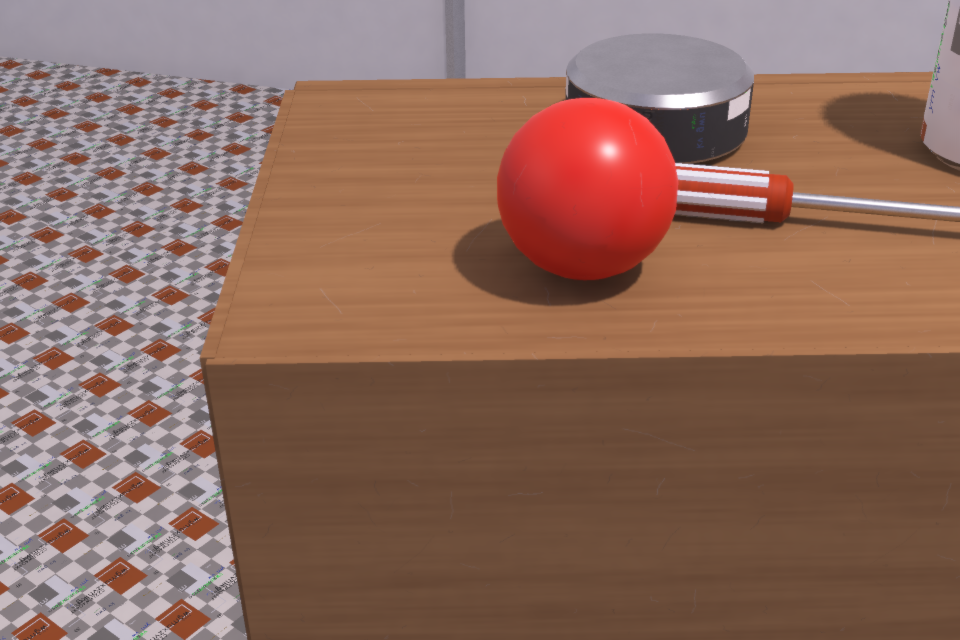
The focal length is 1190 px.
<question>For this image, determine the depth of the point at <676, 473>.</question>
<answer>The point at <676, 473> is at a depth of 43.4 centimeters.</answer>
<question>Which one is more in the foreground, the screwdriver at pixel <776, 198> or the ball at pixel <587, 188>?</question>
<answer>Between the screwdriver at pixel <776, 198> and the ball at pixel <587, 188>, the one that comes first in depth is the ball.</answer>
<question>What's the depth to the can at pixel <671, 89>?</question>
<answer>Measured from the camera, the can at pixel <671, 89> is 51.3 centimeters away.</answer>
<question>Please report the distance between the lens and the point at <206, 245>.</question>
<answer>The depth of the point at <206, 245> is 337.6 centimeters.</answer>
<question>Can you tell how far the point at <813, 508> is from the camera?</question>
<answer>The point at <813, 508> sits 44.4 centimeters from the camera.</answer>
<question>the depth at the point at <935, 396>?</question>
<answer>The point at <935, 396> has a depth from the camera of 41.6 centimeters.</answer>
